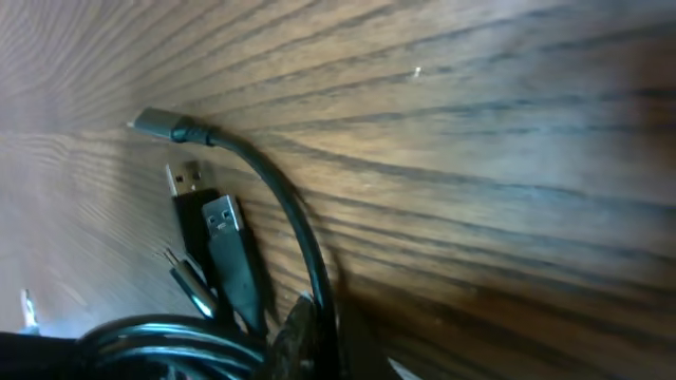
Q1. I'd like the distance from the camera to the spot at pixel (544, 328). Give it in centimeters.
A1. The camera is 6.5cm from the spot at pixel (544, 328).

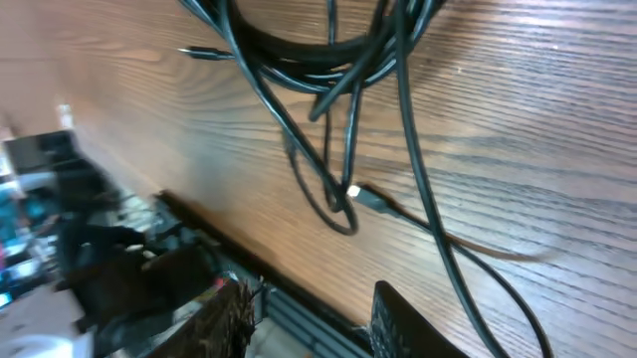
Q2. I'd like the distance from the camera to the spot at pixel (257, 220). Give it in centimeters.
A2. The camera is 35.3cm from the spot at pixel (257, 220).

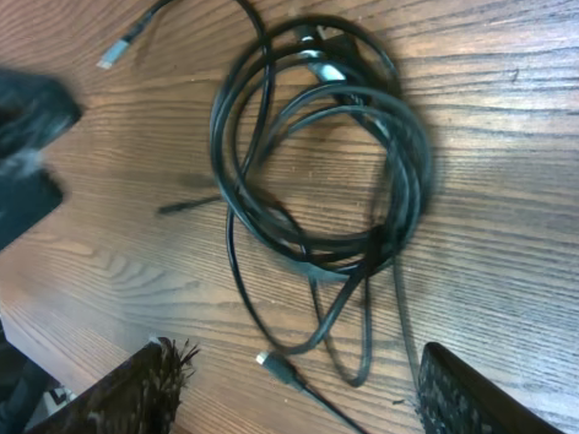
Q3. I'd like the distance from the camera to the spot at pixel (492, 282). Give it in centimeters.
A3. The camera is 18.7cm from the spot at pixel (492, 282).

